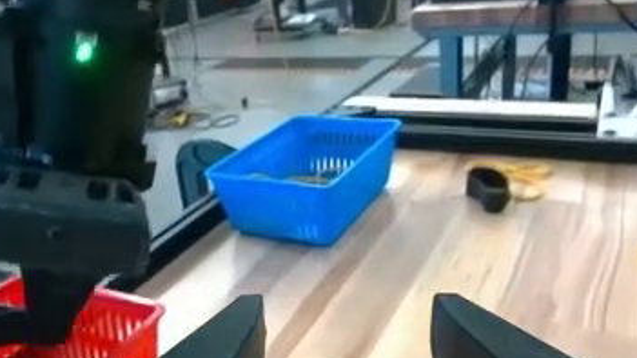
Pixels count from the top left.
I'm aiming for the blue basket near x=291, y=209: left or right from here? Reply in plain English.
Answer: It's left for the blue basket.
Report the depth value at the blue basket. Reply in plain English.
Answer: About 439 mm from the camera.
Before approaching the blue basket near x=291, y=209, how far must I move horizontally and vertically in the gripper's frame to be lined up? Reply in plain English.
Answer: Shift 19 mm left and 86 mm down.
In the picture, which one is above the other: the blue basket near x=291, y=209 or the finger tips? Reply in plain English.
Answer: The blue basket near x=291, y=209 appears above the finger tips in the picture.
